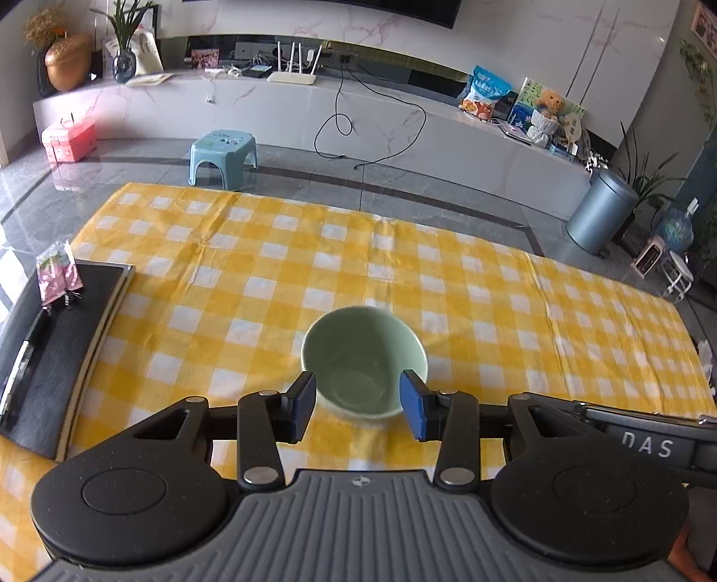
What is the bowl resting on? The bowl is on a yellow and white checked tablecloth.
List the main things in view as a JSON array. ["bowl", "checked tablecloth", "stool", "pink box", "bin", "router", "black cable", "vases", "plants", "teddy bear", "blue snack bag", "black folder", "gripper"]
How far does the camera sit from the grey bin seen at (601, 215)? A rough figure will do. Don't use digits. One thousand two hundred sixty millimetres
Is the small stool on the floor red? No, it's blue.
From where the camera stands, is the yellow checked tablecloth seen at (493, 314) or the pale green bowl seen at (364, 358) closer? The pale green bowl
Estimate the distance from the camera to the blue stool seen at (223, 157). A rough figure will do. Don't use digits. Nine hundred eighty-six millimetres
